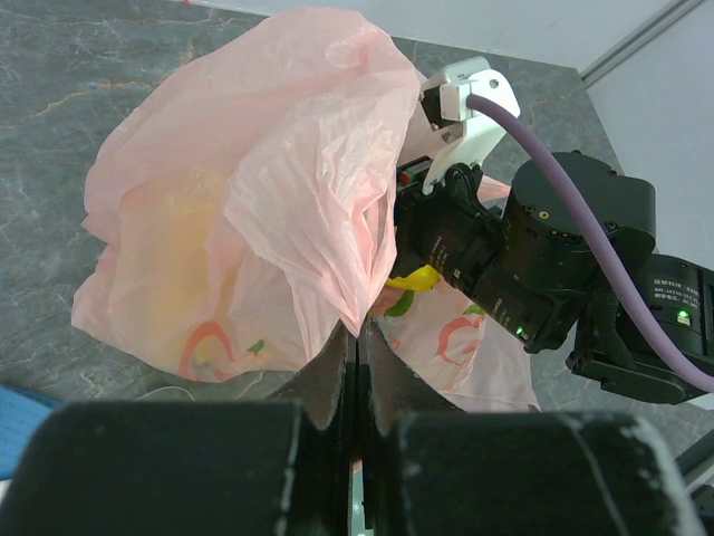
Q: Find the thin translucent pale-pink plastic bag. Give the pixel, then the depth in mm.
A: (257, 223), 136 millimetres
